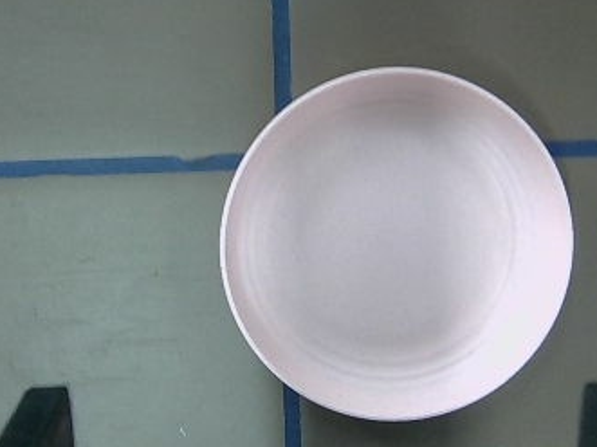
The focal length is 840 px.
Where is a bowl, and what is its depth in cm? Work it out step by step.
Location: (399, 226)
Edges: (220, 243), (572, 243)
Size in the image = 572 - 220 = 352 px
Physical size ~ 19.7 cm
Depth = focal length * physical size / size in the image = 840 * 19.7 / 352 = 47.0 cm
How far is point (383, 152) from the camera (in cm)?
48.7
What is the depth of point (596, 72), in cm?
48.7
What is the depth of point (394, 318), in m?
0.498
